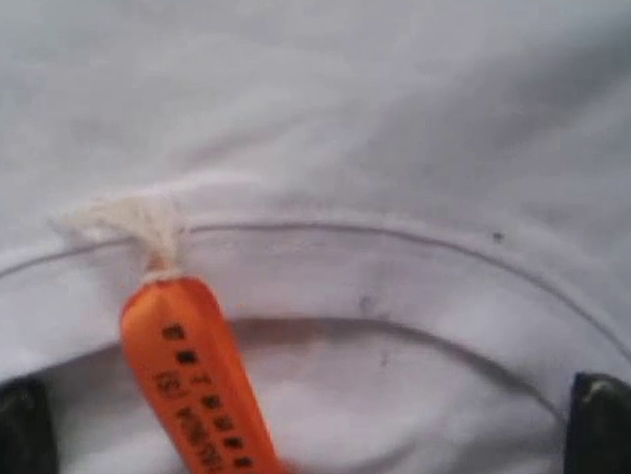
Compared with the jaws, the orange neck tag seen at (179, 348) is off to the left.
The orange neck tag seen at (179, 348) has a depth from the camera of 10 centimeters.
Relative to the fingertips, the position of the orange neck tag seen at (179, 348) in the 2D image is higher.
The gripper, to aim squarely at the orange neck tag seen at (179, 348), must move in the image up.
